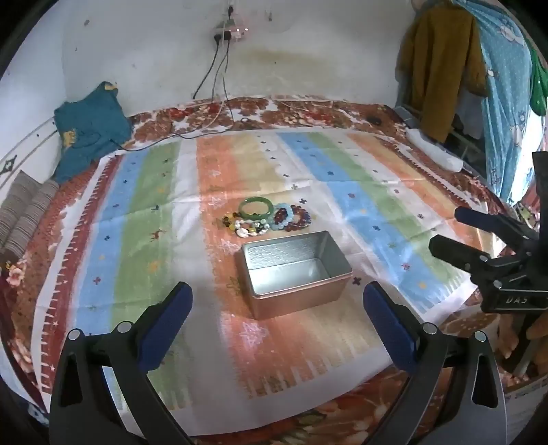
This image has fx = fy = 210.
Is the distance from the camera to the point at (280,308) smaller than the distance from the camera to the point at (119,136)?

yes

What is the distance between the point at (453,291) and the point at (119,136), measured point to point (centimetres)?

approx. 123.6 cm

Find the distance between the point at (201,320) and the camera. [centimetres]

approx. 26.3 cm

